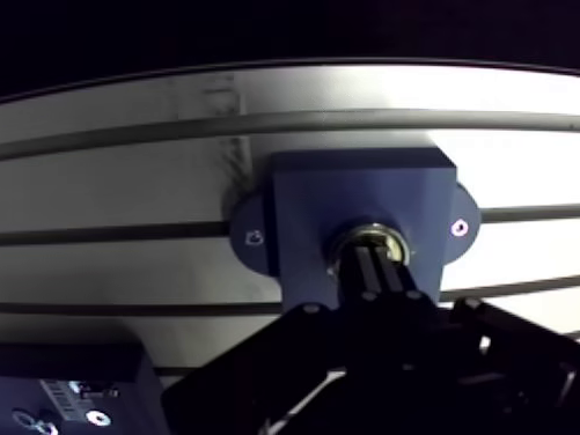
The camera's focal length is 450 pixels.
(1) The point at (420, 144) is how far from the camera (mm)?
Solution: Estimated at 190 mm.
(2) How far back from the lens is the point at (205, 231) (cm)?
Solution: Close to 21.4 cm.
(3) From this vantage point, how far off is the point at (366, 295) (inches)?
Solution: Around 5.3 in.
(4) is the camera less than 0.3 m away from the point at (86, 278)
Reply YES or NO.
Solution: YES
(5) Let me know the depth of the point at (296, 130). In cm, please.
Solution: Around 19.0 cm.
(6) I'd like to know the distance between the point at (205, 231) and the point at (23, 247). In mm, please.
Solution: Approximately 106 mm.
